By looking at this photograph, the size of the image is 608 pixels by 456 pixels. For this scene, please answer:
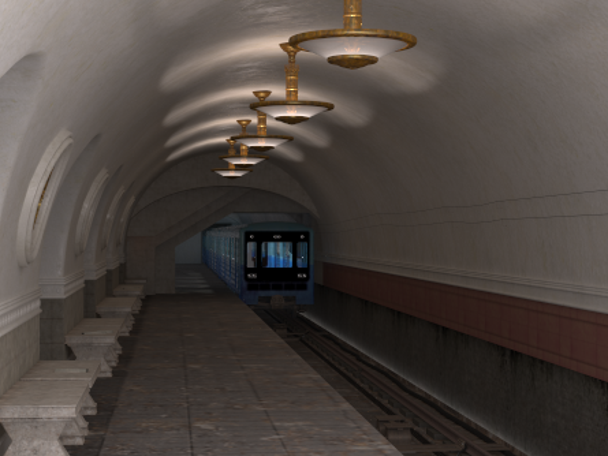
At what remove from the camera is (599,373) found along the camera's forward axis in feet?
40.0

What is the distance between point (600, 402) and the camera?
40.9ft

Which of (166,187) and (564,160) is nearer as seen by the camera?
(564,160)

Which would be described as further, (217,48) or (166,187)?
(166,187)

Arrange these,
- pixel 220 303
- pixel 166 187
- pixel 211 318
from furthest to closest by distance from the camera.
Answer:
pixel 166 187
pixel 220 303
pixel 211 318

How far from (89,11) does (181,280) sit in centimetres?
3819

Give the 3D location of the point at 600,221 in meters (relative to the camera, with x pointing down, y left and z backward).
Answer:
(-0.06, -2.92, -11.91)

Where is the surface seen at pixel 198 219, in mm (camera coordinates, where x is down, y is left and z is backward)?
(-257, 3036, -34993)

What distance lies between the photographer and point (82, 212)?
15754mm

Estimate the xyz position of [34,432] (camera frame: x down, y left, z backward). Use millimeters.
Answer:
(1496, 1971, -8881)

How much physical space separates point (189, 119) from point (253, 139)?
103 inches

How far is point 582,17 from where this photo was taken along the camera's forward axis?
9397 mm

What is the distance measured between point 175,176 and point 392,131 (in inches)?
617

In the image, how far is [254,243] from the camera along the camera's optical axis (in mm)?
35093

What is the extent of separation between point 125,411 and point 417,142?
7.30 m

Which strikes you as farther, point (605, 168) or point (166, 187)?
point (166, 187)

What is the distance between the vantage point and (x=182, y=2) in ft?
32.1

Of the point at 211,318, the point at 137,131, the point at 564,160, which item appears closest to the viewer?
the point at 564,160

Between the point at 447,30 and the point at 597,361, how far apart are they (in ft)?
12.0

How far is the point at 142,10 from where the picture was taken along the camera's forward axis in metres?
9.07

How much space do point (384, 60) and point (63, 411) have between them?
701 cm

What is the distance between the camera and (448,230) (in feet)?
60.7

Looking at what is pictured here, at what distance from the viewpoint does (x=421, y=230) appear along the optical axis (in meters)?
20.5
